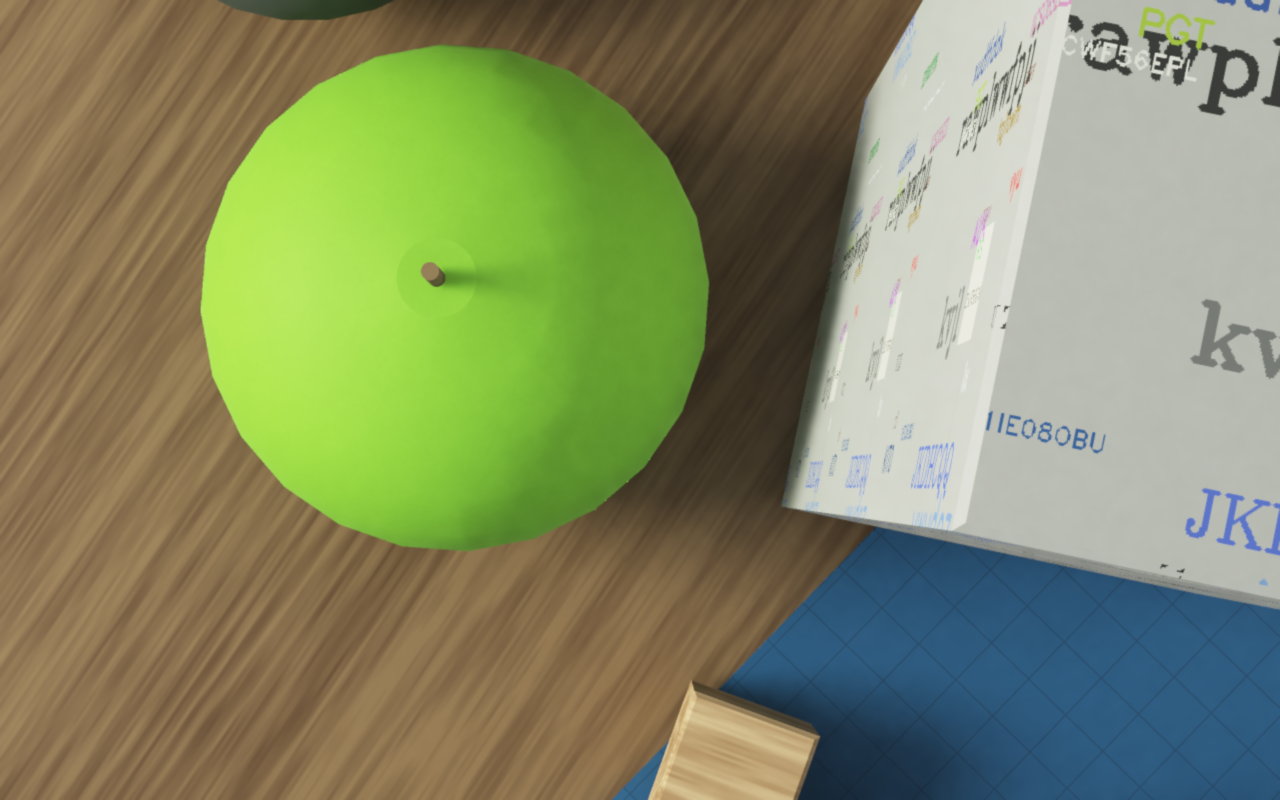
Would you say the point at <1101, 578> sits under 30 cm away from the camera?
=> No
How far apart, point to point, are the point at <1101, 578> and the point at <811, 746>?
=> 6.1 cm
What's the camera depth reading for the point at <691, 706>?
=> 36.2 cm
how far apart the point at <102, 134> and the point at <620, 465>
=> 11.7 cm
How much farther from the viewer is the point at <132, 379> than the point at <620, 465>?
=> 5.1 cm
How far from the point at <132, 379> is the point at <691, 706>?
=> 11.1 cm
